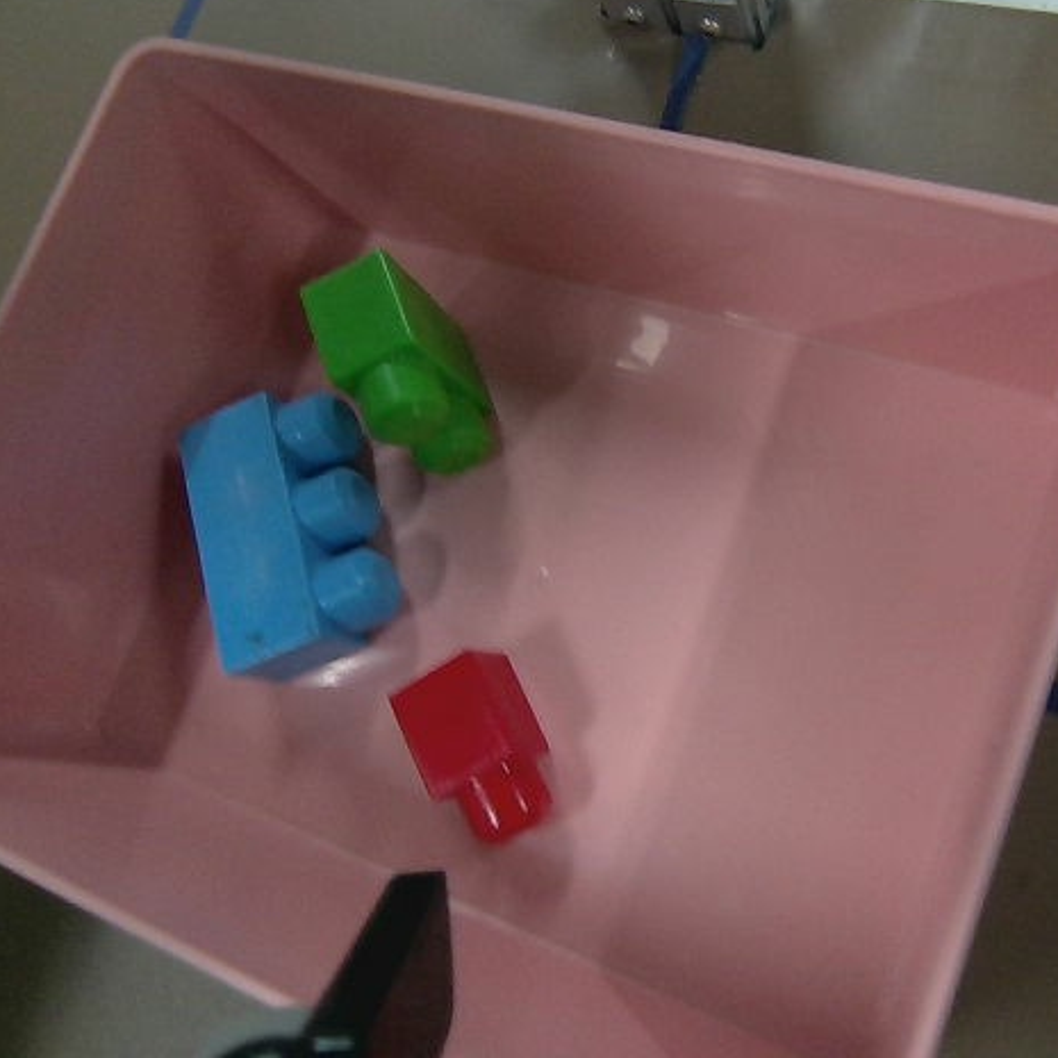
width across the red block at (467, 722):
4 centimeters
